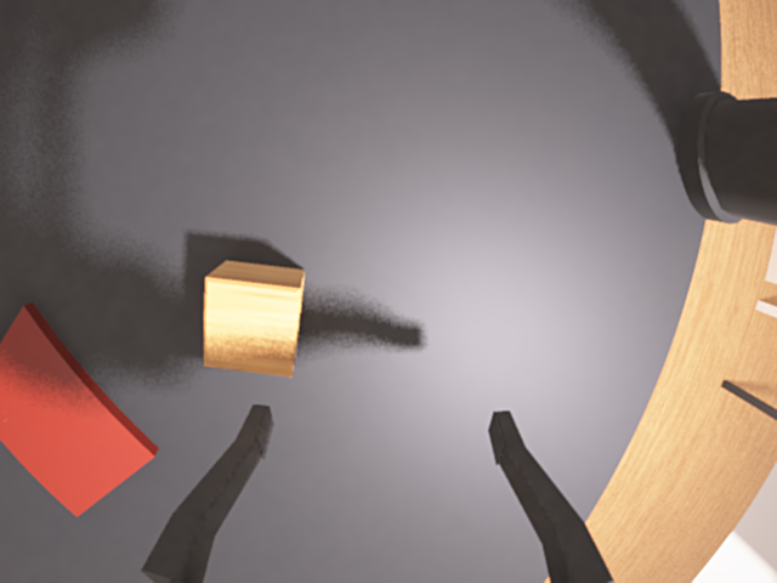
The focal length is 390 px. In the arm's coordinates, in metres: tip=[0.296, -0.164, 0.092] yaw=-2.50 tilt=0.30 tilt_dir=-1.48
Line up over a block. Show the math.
Block: at (253, 317)
Spot straight below the gripper: (368, 372)
Gap right in the image ≈ -0.047 m
Gap up in the image ≈ 0.043 m
Image right, in the arm's axes = (cos(yaw), sin(yaw)) = (cos(-2.50), sin(-2.50)) = (-0.801, -0.598)
Image up, in the arm's axes = (-sin(yaw), cos(yaw)) = (0.598, -0.801)
Move = gap right * image right + gap up * image up = -0.047 * (-0.801, -0.598) + 0.043 * (0.598, -0.801) = (0.063, -0.006) m
Goal = tip + move = (0.296, -0.164) + (0.063, -0.006) = (0.359, -0.170) m
Length of the move = sqrt(0.063^2 + (-0.006)^2) = 0.063 m
Lined up already (within 0.02 m)? 0.063 >= 0.02, so no
